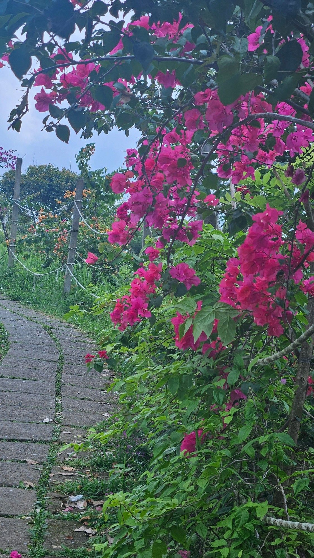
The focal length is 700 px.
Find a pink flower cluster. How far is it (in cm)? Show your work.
Position in the image: (157, 192)
Opposite edges: (125, 243), (174, 130)
Apparent size = √((174 − 125)² + (243 − 130)²) = 123 px
True size ≈ 42.2 cm
Distance = focal length × true size ÷ apparent size = 700 × 42.2 ÷ 123 = 240.2 cm
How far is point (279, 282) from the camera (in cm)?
213.6
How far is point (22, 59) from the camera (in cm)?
185.3
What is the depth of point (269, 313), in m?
2.109
